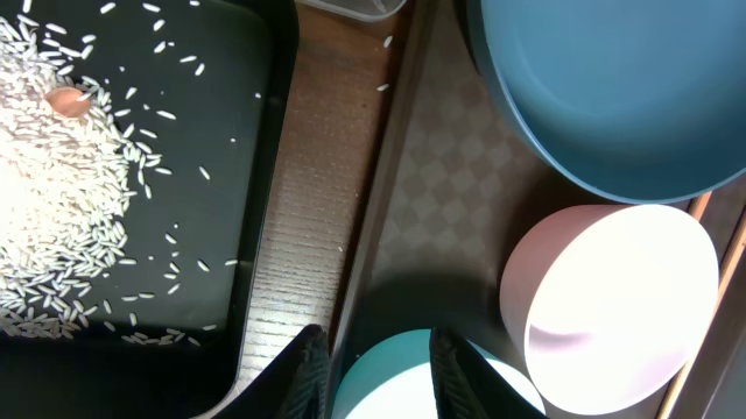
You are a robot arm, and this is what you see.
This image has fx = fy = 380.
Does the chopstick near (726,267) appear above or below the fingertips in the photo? above
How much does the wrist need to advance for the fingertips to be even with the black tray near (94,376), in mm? 50 mm
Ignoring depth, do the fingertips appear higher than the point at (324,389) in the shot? yes
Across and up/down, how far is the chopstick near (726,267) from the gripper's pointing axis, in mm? right 249 mm and down 81 mm
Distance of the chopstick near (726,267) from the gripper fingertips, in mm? 303 mm
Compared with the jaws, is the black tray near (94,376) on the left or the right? left
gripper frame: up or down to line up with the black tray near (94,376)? down
